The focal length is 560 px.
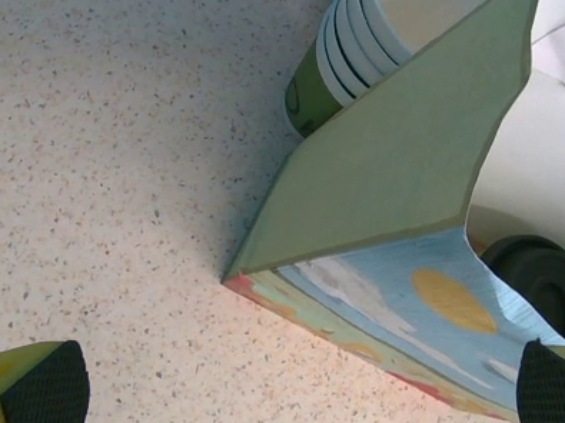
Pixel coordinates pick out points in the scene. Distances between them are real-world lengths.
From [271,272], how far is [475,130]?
15.4cm

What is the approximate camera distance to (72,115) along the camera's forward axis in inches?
14.91

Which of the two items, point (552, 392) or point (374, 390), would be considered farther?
point (374, 390)

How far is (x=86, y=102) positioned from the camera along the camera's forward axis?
383 millimetres

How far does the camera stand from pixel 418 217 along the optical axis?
6.70 inches

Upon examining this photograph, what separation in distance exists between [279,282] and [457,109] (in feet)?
0.495

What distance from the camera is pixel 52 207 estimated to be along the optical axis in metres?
0.364

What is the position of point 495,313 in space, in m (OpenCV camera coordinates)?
(0.064, 0.030, 0.167)

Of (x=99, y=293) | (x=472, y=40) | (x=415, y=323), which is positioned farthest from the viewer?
(x=99, y=293)

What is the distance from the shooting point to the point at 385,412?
0.416 metres

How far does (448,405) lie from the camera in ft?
1.406

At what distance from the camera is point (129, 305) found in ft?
1.213

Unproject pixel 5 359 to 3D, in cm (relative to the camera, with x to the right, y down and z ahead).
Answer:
(-4.1, 2.2, 8.5)

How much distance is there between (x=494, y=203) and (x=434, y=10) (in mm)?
127

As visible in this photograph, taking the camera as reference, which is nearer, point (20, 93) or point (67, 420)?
point (67, 420)

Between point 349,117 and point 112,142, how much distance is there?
0.175m

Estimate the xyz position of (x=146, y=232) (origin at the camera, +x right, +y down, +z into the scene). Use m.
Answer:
(-0.092, 0.013, 0.382)

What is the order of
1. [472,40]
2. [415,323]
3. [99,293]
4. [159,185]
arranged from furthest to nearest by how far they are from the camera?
[159,185]
[99,293]
[415,323]
[472,40]

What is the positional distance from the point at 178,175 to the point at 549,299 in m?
0.253

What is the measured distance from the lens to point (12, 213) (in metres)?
0.356

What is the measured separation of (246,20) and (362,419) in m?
0.315

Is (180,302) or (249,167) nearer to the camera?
(180,302)

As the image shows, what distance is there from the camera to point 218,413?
37.6cm
